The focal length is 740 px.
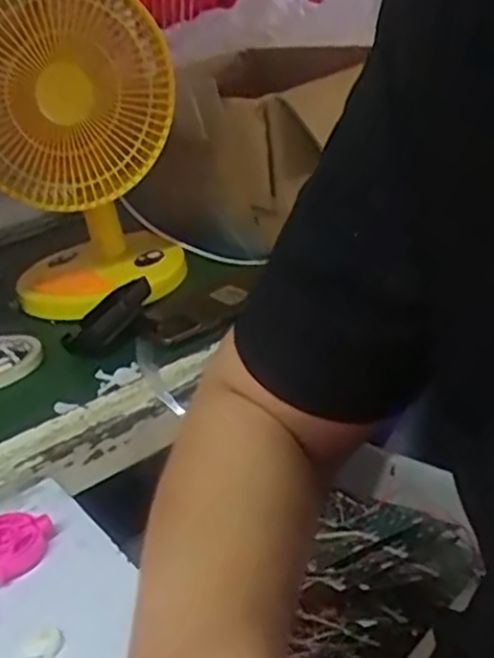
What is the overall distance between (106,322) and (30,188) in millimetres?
150

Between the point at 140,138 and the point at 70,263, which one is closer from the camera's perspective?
the point at 140,138

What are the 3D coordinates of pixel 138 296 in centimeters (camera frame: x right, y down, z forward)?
(-10.9, -3.3, 74.4)

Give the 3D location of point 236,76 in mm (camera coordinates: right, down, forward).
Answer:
(-15, -344, 1038)

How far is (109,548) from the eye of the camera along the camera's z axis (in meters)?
0.46

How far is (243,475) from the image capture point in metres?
0.33

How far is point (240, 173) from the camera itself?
79.9 centimetres

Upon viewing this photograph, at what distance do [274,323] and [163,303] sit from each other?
445mm

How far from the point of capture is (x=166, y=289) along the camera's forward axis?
0.83 metres

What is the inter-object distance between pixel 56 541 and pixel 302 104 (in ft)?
1.67

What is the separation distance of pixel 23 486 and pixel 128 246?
1.299 feet

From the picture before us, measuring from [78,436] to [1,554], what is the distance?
128 mm

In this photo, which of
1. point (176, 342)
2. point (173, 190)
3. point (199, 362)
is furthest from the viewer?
point (173, 190)

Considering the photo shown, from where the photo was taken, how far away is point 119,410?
1.934ft

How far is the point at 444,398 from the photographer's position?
1.046 feet

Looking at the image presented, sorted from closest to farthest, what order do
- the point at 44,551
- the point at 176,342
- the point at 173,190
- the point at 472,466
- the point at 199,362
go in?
the point at 472,466, the point at 44,551, the point at 199,362, the point at 176,342, the point at 173,190

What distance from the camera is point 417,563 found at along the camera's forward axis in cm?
71.5

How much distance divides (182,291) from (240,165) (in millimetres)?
147

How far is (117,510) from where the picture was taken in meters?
0.59

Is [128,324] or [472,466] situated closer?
[472,466]

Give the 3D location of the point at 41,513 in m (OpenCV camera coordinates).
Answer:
(-0.144, 0.130, 0.506)

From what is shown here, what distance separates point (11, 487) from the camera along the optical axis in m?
0.53

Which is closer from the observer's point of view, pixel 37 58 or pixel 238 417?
pixel 238 417
